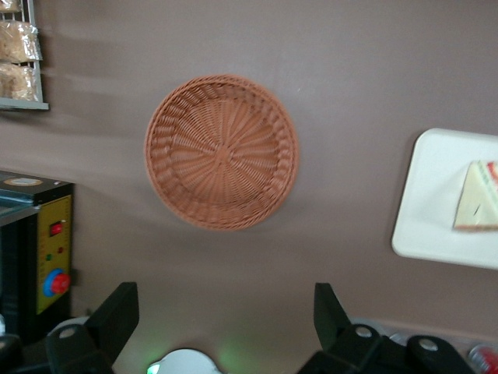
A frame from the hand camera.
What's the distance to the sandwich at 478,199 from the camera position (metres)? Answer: 0.610 metres
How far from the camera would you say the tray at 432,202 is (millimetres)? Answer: 618 millimetres
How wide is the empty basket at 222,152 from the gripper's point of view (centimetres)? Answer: 29.1 centimetres
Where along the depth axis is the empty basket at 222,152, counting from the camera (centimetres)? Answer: 61.1 centimetres
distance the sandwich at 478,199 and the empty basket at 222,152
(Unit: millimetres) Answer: 531 millimetres
